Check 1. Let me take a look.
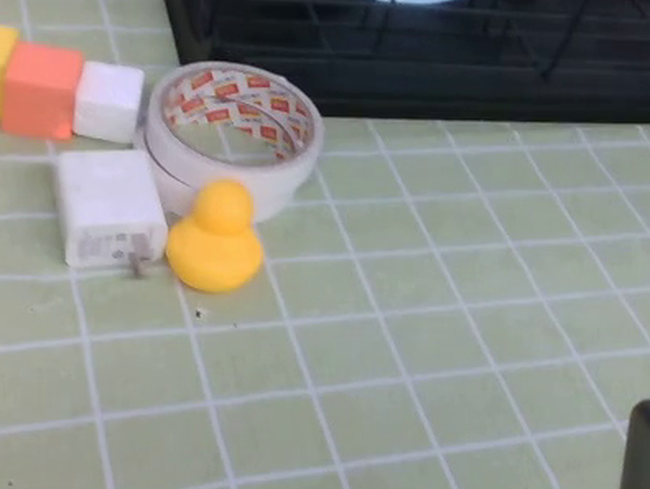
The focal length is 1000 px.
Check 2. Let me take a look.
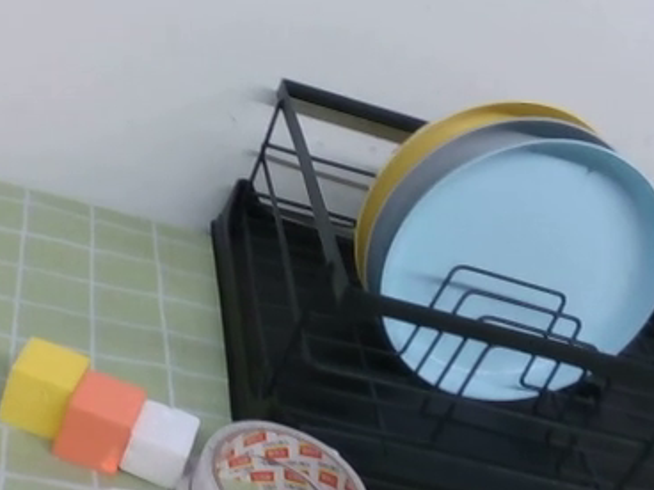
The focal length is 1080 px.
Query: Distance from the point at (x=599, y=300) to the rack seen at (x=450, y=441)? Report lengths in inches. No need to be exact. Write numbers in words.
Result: Six inches
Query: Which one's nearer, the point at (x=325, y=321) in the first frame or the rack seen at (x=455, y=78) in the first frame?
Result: The point at (x=325, y=321) in the first frame
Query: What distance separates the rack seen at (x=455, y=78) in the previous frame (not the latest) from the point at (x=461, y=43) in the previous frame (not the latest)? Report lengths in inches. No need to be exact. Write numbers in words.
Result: Two inches
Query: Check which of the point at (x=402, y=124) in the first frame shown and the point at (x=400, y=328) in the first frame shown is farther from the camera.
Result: The point at (x=402, y=124) in the first frame shown
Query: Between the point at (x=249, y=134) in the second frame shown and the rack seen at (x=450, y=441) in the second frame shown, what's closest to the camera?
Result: The rack seen at (x=450, y=441) in the second frame shown
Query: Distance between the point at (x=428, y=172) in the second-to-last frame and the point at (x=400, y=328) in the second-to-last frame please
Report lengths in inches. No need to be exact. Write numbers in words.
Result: Five inches
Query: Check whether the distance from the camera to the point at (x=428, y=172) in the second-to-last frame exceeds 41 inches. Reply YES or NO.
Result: NO
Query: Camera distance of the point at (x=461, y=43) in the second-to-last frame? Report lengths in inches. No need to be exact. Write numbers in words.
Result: Twenty-six inches
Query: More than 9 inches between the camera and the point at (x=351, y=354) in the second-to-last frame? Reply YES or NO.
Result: YES
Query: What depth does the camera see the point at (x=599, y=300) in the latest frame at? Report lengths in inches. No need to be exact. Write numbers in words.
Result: Twenty-nine inches
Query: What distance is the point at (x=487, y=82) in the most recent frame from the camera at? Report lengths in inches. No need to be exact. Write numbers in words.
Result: Thirty-three inches
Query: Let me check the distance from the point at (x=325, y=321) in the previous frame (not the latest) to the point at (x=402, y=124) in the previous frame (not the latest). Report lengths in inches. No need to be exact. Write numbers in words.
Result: Seven inches
